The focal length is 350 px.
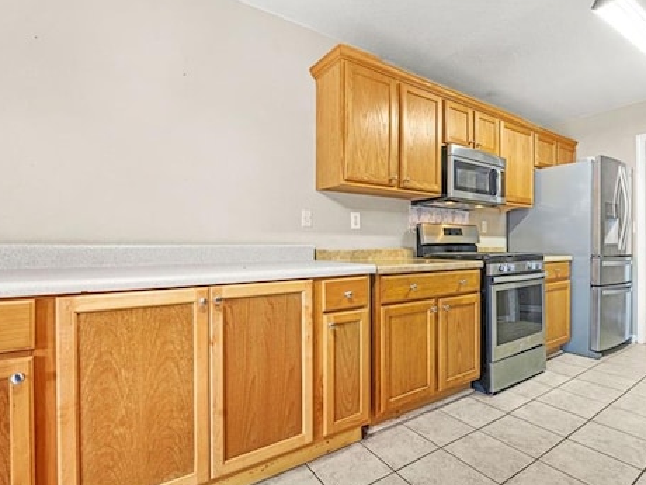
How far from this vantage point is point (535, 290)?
2.62 m

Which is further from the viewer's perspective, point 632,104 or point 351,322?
point 632,104

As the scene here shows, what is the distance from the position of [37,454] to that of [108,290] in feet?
1.74

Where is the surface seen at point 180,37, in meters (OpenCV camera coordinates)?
(-0.77, -1.12, 1.95)

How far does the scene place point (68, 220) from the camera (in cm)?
168

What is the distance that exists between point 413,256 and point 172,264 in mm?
1833

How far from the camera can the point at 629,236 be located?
11.0ft

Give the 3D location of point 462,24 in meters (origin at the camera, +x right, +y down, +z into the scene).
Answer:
(0.94, -1.46, 2.28)

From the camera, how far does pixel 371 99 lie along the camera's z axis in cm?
224

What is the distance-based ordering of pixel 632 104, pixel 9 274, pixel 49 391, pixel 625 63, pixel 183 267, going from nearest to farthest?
1. pixel 49 391
2. pixel 9 274
3. pixel 183 267
4. pixel 625 63
5. pixel 632 104

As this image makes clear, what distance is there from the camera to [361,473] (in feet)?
5.14

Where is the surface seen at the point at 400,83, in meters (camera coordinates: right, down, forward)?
(0.55, -1.10, 2.37)

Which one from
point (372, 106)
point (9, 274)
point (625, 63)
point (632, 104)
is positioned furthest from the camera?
point (632, 104)

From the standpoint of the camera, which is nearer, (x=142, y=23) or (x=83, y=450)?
(x=83, y=450)

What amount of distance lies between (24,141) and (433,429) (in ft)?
8.06

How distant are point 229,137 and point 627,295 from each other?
3.95 metres

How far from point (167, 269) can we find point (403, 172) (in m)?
1.60

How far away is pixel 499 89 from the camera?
3229mm

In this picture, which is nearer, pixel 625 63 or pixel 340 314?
pixel 340 314

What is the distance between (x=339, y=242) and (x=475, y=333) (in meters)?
1.10

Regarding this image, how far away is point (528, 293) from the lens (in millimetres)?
2577

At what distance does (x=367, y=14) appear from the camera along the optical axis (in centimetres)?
220

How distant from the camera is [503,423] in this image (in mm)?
1932
